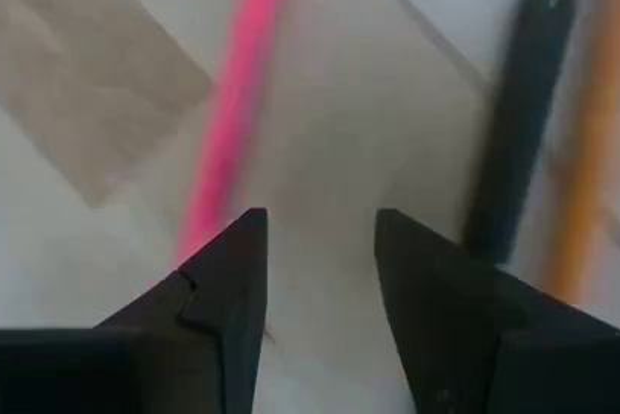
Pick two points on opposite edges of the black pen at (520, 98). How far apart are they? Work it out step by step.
Physical span ≈ 1.1 cm
Edges: (496, 92), (550, 107)
Span in the image = √((550 − 496)² + (107 − 92)²) = 56 px
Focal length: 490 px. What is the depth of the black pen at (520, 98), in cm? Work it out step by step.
Depth = focal length × physical span / span in the image = 490 × 1.1 / 56 = 9.6 cm
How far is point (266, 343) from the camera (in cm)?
12.2
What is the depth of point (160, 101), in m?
0.119
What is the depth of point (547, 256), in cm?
10.6
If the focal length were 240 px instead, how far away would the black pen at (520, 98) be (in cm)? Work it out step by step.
Depth = focal length × physical span / span in the image = 240 × 1.1 / 56 = 4.7 cm
